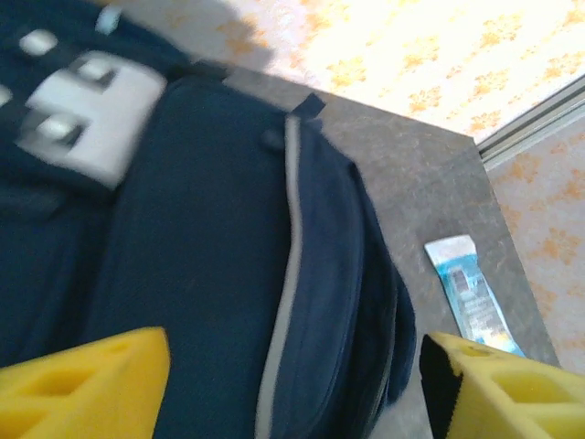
Give me the depth of the navy fabric seen at (x=201, y=275).
A) 12.0 inches B) 8.2 inches
Answer: B
Which is nearer in depth, point (x=577, y=145) or point (x=202, y=63)?
A) point (x=202, y=63) B) point (x=577, y=145)
Answer: A
Has point (x=579, y=192) got more than 40 inches of space between it and the camera?
A) Yes B) No
Answer: B
in the picture how much farther away point (x=441, y=74) is than point (x=303, y=222)
A) 9.5 inches B) 4.8 inches C) 13.3 inches D) 6.7 inches
Answer: A
Find the depth of point (x=377, y=99).
A) 12.2 inches B) 20.4 inches C) 7.2 inches D) 34.3 inches
Answer: B
distance from camera to point (x=396, y=17)?
A) 26.4 inches B) 15.8 inches
Answer: B
How long would a straight line from point (x=396, y=17) to the navy fabric seen at (x=201, y=275) be?
A) 7.9 inches B) 14.4 inches C) 4.3 inches
Answer: B
